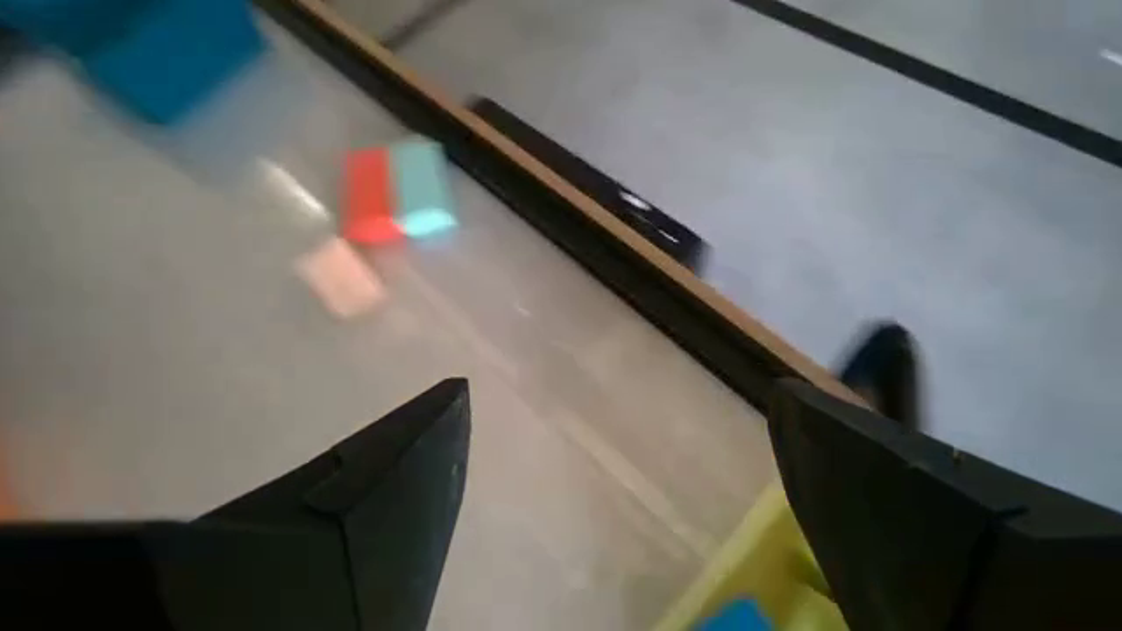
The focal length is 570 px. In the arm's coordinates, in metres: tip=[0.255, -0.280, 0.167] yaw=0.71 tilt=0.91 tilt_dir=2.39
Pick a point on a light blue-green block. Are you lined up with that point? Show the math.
Light blue-green block: at (426, 211)
Spot straight below the gripper: (637, 549)
Offset right in the picture ≈ -0.110 m
Offset up in the picture ≈ 0.182 m
Picture right, in the arm's axes = (cos(yaw), sin(yaw)) = (cos(0.71), sin(0.71)) = (0.758, 0.652)
Picture up, in the arm's axes = (-sin(yaw), cos(yaw)) = (-0.652, 0.758)
Move = offset right × picture right + offset up × picture up = -0.110 × (0.758, 0.652) + 0.182 × (-0.652, 0.758) = (-0.202, 0.066) m
New position = tip + move = (0.255, -0.280) + (-0.202, 0.066) = (0.053, -0.214) m
Distance to move = √((-0.202)² + 0.066²) = 0.213 m
Lined up (within 0.02 m)? 0.213 ≥ 0.02, so no
